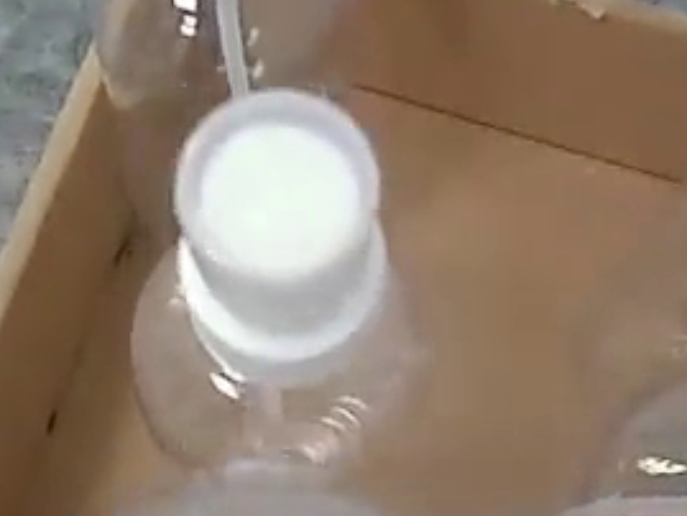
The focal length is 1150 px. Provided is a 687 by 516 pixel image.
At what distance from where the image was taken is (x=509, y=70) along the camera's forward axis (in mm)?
257

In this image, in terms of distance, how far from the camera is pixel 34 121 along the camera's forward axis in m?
0.268

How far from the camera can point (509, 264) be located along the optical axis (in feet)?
0.854

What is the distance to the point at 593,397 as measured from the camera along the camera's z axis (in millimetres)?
244

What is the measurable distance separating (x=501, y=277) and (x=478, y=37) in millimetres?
52

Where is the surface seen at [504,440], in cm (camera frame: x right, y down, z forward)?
(3.4, 3.9, 24.4)

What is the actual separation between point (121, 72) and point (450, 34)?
0.087m

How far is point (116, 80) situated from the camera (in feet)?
0.650

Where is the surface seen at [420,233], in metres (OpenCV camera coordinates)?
(0.017, -0.005, 0.262)

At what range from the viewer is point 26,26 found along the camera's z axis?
279 millimetres

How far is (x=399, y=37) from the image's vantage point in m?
0.260

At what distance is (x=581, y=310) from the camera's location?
0.256 m

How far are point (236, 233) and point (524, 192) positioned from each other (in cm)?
15.6

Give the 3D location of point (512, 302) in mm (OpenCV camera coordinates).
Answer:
(38, 10, 257)

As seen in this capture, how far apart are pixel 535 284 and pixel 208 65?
10.3 cm

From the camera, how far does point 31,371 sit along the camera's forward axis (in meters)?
0.221
